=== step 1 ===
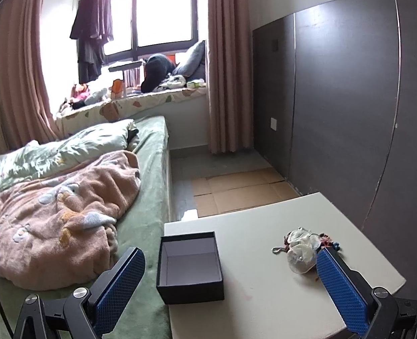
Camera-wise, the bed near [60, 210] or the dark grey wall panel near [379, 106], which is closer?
The bed
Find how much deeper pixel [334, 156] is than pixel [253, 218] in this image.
16.0 in
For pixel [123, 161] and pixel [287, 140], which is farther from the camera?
Pixel [287, 140]
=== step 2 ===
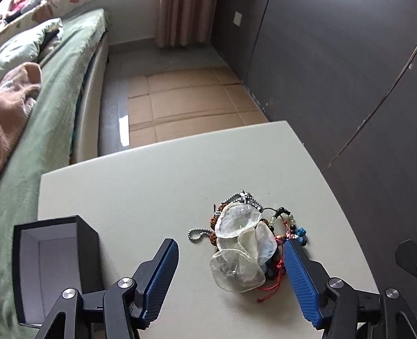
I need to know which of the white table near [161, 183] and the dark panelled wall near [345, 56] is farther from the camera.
The dark panelled wall
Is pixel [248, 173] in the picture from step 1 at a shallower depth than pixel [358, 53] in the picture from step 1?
No
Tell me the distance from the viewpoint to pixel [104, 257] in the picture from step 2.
8.1 in
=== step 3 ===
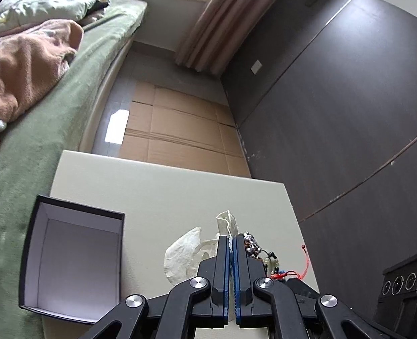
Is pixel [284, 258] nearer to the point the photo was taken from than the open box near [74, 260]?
No
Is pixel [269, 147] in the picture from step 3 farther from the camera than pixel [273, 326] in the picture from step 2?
Yes
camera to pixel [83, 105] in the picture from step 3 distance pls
14.5 in
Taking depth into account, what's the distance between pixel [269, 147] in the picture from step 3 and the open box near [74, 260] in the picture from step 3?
38.8 in
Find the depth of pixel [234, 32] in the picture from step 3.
51.3 in
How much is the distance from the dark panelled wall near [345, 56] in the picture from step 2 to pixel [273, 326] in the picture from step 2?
28.5 in
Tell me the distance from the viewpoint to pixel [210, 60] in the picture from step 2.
53.2 in
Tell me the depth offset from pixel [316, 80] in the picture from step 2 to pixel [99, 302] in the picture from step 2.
-22.6 in
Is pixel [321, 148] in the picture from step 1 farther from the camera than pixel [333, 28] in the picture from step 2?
Yes
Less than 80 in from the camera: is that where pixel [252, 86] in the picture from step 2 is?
Yes
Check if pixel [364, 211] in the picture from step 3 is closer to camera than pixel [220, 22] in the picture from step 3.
Yes
